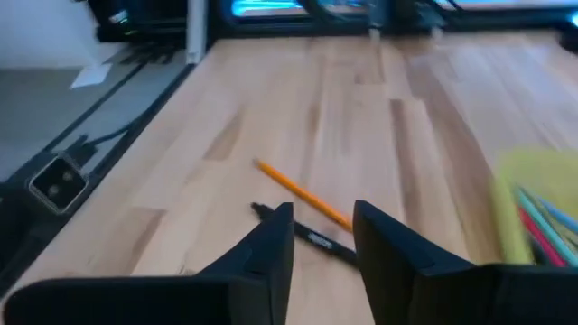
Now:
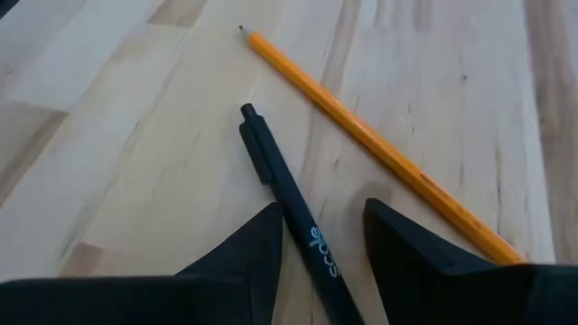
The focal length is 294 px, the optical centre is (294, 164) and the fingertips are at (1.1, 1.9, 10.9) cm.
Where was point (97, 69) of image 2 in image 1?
[179, 186]
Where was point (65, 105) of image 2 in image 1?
[165, 206]
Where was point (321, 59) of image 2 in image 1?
[297, 171]
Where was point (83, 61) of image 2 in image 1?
[171, 184]
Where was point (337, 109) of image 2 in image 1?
[308, 196]
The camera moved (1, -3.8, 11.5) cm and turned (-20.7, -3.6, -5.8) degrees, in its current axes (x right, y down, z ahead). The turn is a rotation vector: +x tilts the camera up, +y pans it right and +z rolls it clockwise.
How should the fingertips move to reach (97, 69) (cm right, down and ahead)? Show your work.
Same point in image 1: (179, 186)
Lens distortion: small
Corrected for the turn = (179, 186) rotated by (20.7, 3.6, 5.8) degrees = (199, 67)
Shift in x = 199 - 97 = 102 px
Pixels from centre = 199 - 294 = -95 px
Depth = (focal length × move right - pixels from centre × move ahead) / shift = (294 × 1 - (-95) × 11.5) / 102 = (294 - (-1092.5)) / 102 = 1386.5 / 102 = 13.6 cm
Right of the camera = (x - centre x) × depth / focal length = (97 - 294) × 13.6 / 294 = -9.1 cm
Down from the camera = (y - centre y) × depth / focal length = (69 - 164) × 13.6 / 294 = -4.4 cm
Offset = (right, down, depth) - fingertips = (-9.1, -4.4, 13.6) - (1.1, 1.9, 10.9) = (-10.2, -6.3, 2.7) cm
Would the fingertips close on that exact spot? no
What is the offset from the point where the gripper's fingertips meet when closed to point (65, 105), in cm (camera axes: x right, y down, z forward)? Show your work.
Same point in image 1: (165, 206)
Lens distortion: small
Corrected for the turn = (165, 206) rotated by (20.7, 3.6, 5.8) degrees = (186, 86)
Shift in x = 186 - 65 = 121 px
Pixels from centre = 186 - 294 = -108 px
Depth = (focal length × move right - pixels from centre × move ahead) / shift = (294 × 1 - (-108) × 11.5) / 121 = (294 - (-1242)) / 121 = 1536 / 121 = 12.7 cm
Right of the camera ≈ -10.1 cm
Down from the camera ≈ -2.6 cm
Offset = (right, down, depth) - fingertips = (-10.1, -2.6, 12.7) - (1.1, 1.9, 10.9) = (-11.2, -4.5, 1.8) cm
Would the fingertips close on that exact spot? no
